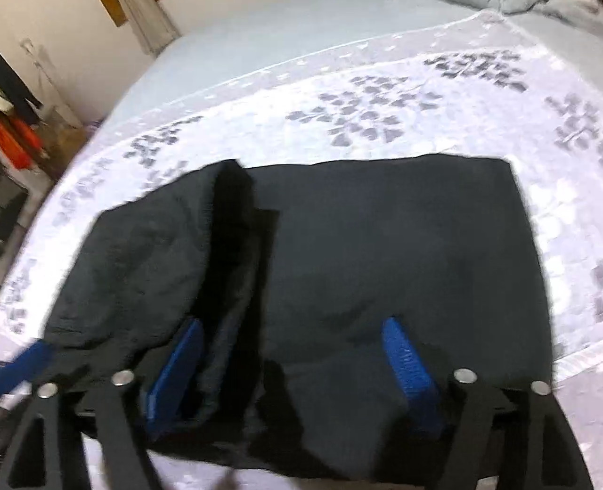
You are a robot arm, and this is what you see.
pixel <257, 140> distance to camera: 364 millimetres
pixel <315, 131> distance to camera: 333 millimetres
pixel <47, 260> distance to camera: 384 millimetres
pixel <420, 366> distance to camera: 77 millimetres
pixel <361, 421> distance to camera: 131 millimetres
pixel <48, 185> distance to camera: 1555 millimetres
